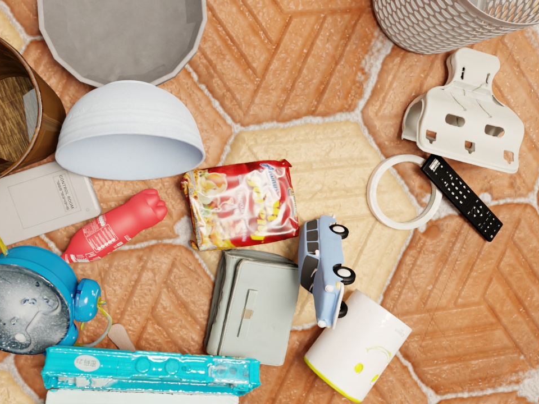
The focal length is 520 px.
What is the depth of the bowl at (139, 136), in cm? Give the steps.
Edges: (55, 151), (204, 150)
Physical size parallel to the image plane ≈ 15.6 cm
Size in pixels = √((204 − 55)² + (151 − 150)²) = 149 px
Distance from the camera = focal length × physical size ÷ size in pixels = 520 × 15.6 ÷ 149 = 54.4 cm
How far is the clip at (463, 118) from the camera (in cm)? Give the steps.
Edges: (467, 47), (467, 163)
Physical size parallel to the image plane ≈ 14.0 cm
Size in pixels = 163 − 47 = 116 px
Distance from the camera = focal length × physical size ÷ size in pixels = 520 × 14.0 ÷ 116 = 62.8 cm
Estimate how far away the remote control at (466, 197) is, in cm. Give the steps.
Edges: (427, 159), (496, 234)
Physical size parallel to the image plane ≈ 12.6 cm
Size in pixels = √((496 − 427)² + (234 − 159)²) = 102 px
Distance from the camera = focal length × physical size ÷ size in pixels = 520 × 12.6 ÷ 102 = 64.2 cm
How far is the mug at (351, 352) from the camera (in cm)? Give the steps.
Edges: (385, 309), (328, 385)
Physical size parallel to the image plane ≈ 11.3 cm
Size in pixels = √((385 − 328)² + (385 − 309)²) = 95 px
Distance from the camera = focal length × physical size ÷ size in pixels = 520 × 11.3 ÷ 95 = 61.9 cm
